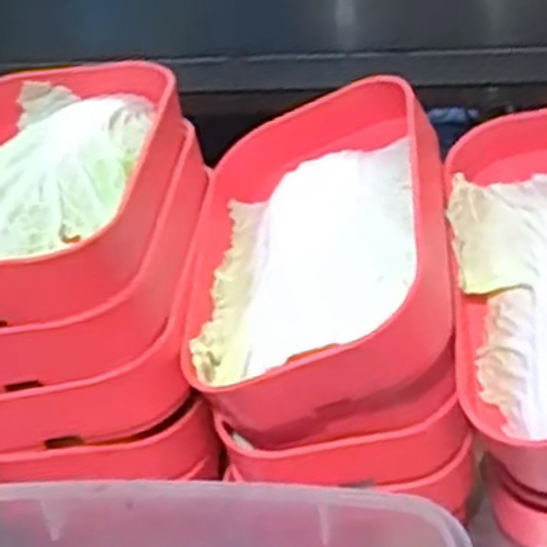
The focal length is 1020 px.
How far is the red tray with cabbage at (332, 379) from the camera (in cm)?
49.9
